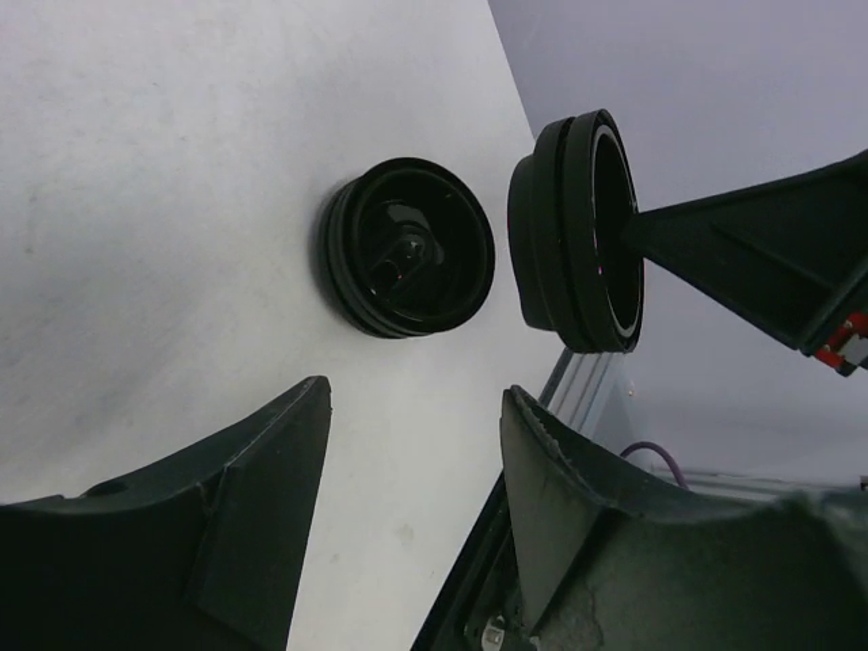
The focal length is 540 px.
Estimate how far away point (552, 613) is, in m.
0.084
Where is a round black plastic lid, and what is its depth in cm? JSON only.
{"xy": [408, 243], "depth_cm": 27.7}
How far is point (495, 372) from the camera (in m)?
0.409
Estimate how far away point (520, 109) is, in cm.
46.0
